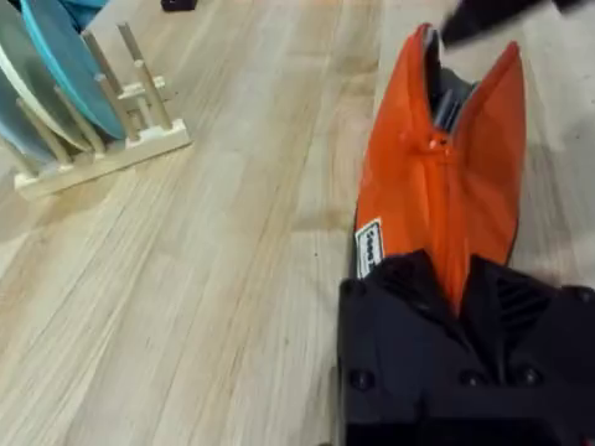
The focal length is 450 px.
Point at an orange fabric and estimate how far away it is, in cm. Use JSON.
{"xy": [439, 179], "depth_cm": 19.1}
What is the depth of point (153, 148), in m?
0.349
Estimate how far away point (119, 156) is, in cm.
34.1
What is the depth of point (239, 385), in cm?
24.3
